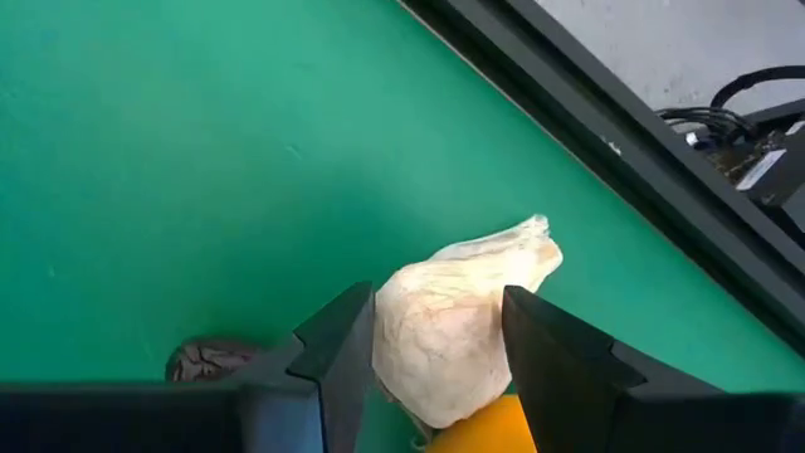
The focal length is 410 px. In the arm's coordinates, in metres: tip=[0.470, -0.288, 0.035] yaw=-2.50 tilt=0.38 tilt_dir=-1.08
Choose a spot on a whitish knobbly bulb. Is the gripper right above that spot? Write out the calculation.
Whitish knobbly bulb: at (454, 313)
Where the gripper would land: (441, 295)
Gap right in the picture ≈ 0.004 m
Gap up in the picture ≈ -0.005 m
Picture right, in the arm's axes = (cos(yaw), sin(yaw)) = (cos(-2.50), sin(-2.50)) = (-0.801, -0.598)
Picture up, in the arm's axes = (-sin(yaw), cos(yaw)) = (0.598, -0.801)
Move = gap right × picture right + gap up × picture up = 0.004 × (-0.801, -0.598) + (-0.005) × (0.598, -0.801) = (-0.006, 0.002) m
New position = tip + move = (0.470, -0.288) + (-0.006, 0.002) = (0.464, -0.286) m
Distance to move = √((-0.006)² + 0.002²) = 0.006 m
Lined up (within 0.02 m)? 0.006 < 0.02, so yes
